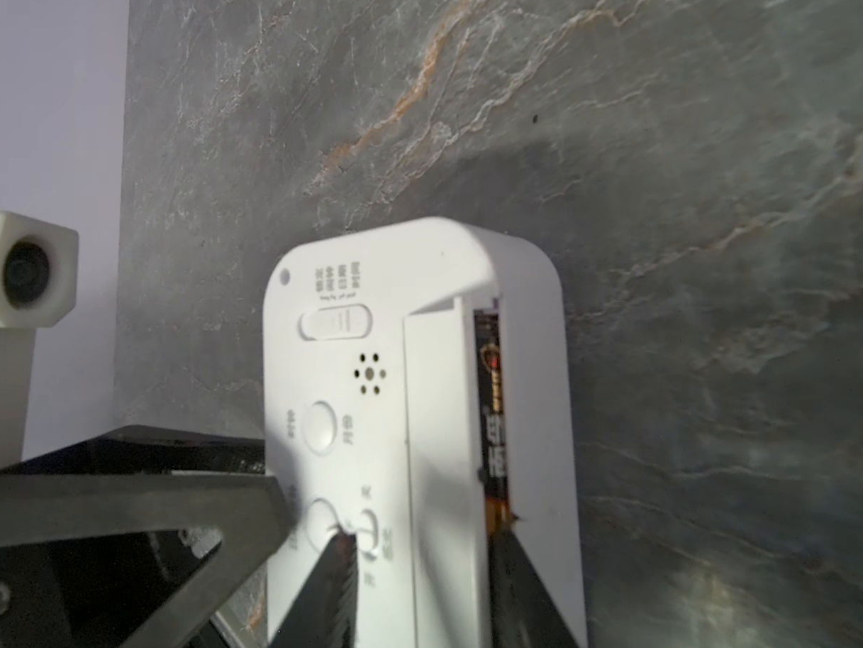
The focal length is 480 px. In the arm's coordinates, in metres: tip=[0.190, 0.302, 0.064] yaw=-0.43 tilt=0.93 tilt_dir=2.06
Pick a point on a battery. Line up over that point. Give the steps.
Battery: at (493, 409)
Spot straight below the gripper: (440, 556)
Offset right in the picture ≈ 0.006 m
Offset up in the picture ≈ 0.028 m
Picture right, in the arm's axes = (cos(yaw), sin(yaw)) = (cos(-0.43), sin(-0.43)) = (0.909, -0.417)
Picture up, in the arm's axes = (-sin(yaw), cos(yaw)) = (0.417, 0.909)
Move = offset right · picture right + offset up · picture up = 0.006 · (0.909, -0.417) + 0.028 · (0.417, 0.909) = (0.017, 0.023) m
New position = tip + move = (0.190, 0.302) + (0.017, 0.023) = (0.207, 0.325) m
Length of the move = √(0.017² + 0.023²) = 0.029 m
Lined up to begin with (within 0.02 m)? 0.029 ≥ 0.02, so no
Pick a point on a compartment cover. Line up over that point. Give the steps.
Compartment cover: at (438, 431)
Spot straight below the gripper: (440, 556)
Offset right in the picture ≈ -0.003 m
Offset up in the picture ≈ 0.023 m
Picture right, in the arm's axes = (cos(yaw), sin(yaw)) = (cos(-0.43), sin(-0.43)) = (0.909, -0.417)
Picture up, in the arm's axes = (-sin(yaw), cos(yaw)) = (0.417, 0.909)
Move = offset right · picture right + offset up · picture up = -0.003 · (0.909, -0.417) + 0.023 · (0.417, 0.909) = (0.007, 0.022) m
New position = tip + move = (0.190, 0.302) + (0.007, 0.022) = (0.197, 0.324) m
Length of the move = √(0.007² + 0.022²) = 0.023 m
Lined up to begin with (within 0.02 m)? 0.023 ≥ 0.02, so no
